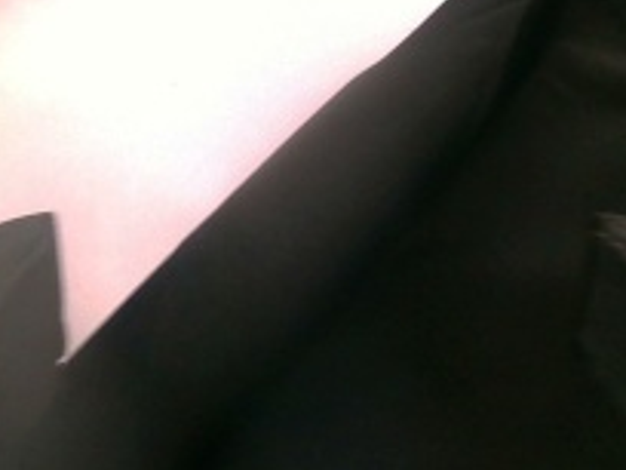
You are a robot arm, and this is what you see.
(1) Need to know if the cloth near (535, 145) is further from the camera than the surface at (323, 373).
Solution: Yep.
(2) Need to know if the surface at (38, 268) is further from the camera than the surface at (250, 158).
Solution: Nope.
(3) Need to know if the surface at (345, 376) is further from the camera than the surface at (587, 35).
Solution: Nope.
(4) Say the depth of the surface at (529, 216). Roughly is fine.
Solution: 16 cm.
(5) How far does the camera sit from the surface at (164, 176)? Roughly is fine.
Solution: 18 cm.
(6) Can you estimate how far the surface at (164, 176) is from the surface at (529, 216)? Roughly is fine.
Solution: 9 cm.
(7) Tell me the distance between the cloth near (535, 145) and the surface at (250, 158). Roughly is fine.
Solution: 7 cm.
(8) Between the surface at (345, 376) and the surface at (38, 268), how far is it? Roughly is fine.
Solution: 8 cm.
